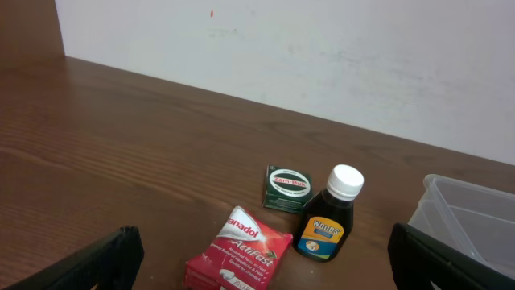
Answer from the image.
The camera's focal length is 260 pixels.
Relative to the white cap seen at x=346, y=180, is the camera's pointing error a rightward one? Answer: no
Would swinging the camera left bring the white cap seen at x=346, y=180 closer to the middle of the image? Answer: no
